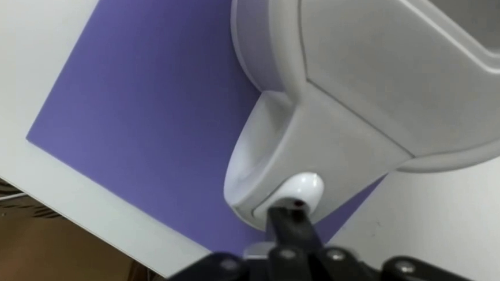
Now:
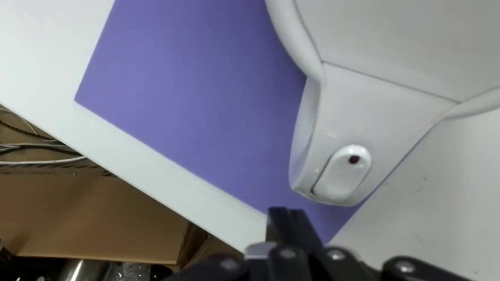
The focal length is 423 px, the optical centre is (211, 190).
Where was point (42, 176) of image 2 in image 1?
out of view
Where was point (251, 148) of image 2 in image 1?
[211, 193]
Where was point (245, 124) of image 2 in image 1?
[206, 170]
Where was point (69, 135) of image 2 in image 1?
[17, 176]
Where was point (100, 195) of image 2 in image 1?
[32, 237]
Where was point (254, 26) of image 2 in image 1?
[217, 75]
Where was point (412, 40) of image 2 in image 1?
[403, 102]
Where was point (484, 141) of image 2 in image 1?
[425, 190]
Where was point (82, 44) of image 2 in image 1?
[38, 83]
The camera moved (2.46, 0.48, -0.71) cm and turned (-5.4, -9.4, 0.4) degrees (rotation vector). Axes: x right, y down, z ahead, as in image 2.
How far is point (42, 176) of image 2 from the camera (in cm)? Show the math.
In image 1: out of view, so can't triangulate
Depth by eye ≈ 100.4 cm
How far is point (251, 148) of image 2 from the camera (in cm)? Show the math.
In image 1: (211, 193)
Lens distortion: small
Without the rotation = (211, 193) rotated by (5.4, 9.4, -0.4) degrees = (281, 152)
Parallax in x = 281 - 251 = 30 px
Pixels from centre = 281 - 211 = 70 px
Depth = (focal length · move right - pixels from centre · move ahead) / parallax = (423 · 2.46 - 70 · (-0.71)) / 30 = (1040.58 - (-49.7)) / 30 = 1090.28 / 30 = 36.3 cm
